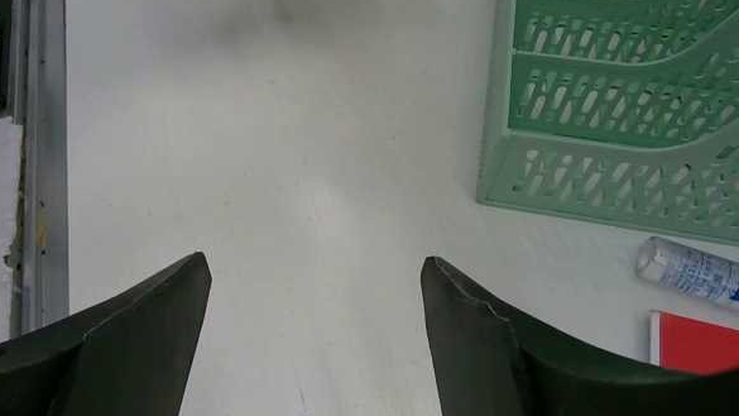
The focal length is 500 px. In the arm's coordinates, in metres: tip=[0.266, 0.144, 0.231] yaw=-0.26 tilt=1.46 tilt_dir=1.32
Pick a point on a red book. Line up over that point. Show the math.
Red book: at (684, 344)
Where the gripper would land: (333, 412)
Gap right in the picture ≈ 0.232 m
Gap up in the picture ≈ 0.038 m
Picture right, in the arm's axes = (cos(yaw), sin(yaw)) = (cos(-0.26), sin(-0.26)) = (0.966, -0.257)
Picture up, in the arm's axes = (-sin(yaw), cos(yaw)) = (0.257, 0.966)
Move = gap right · picture right + gap up · picture up = 0.232 · (0.966, -0.257) + 0.038 · (0.257, 0.966) = (0.234, -0.023) m
Goal = tip + move = (0.266, 0.144) + (0.234, -0.023) = (0.500, 0.121) m
Distance to move = √(0.234² + (-0.023)²) = 0.235 m
Already lined up (within 0.02 m)? 0.235 ≥ 0.02, so no
